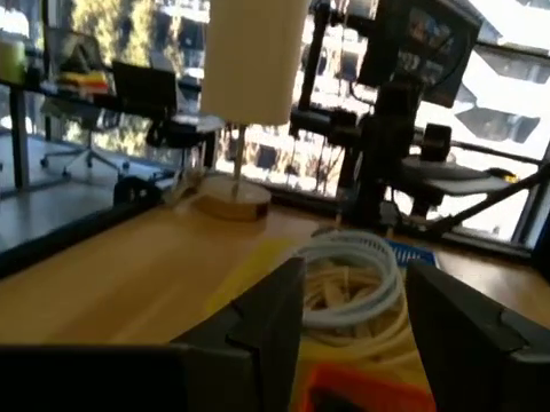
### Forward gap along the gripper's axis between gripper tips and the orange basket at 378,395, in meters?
0.111 metres

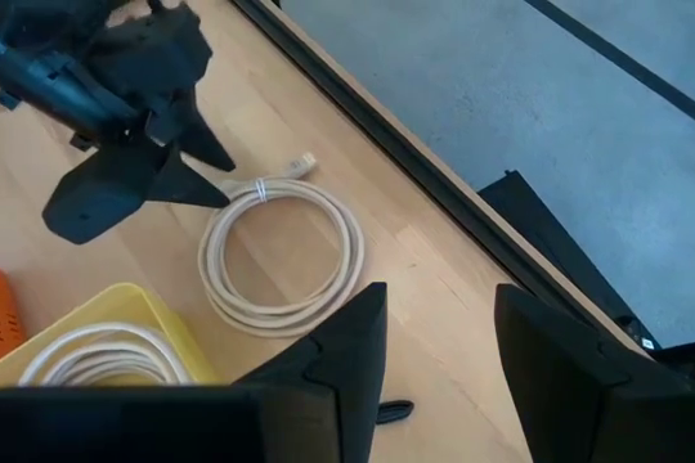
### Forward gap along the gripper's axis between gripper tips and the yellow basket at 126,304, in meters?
0.172 metres

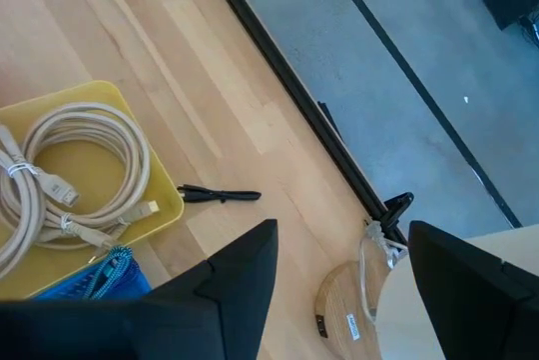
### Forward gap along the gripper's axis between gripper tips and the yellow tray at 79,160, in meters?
0.282 metres

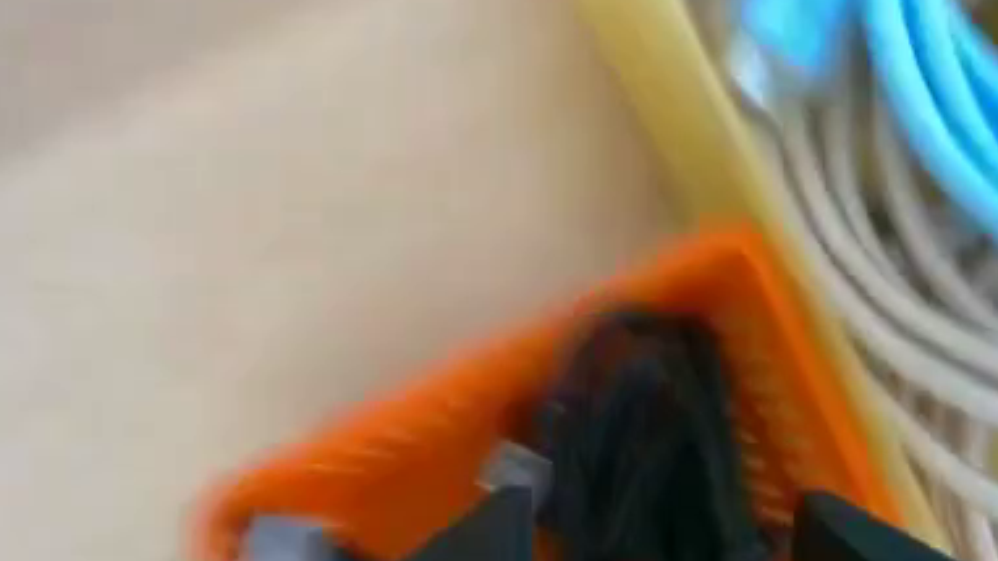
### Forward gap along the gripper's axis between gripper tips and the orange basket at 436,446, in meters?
0.059 metres

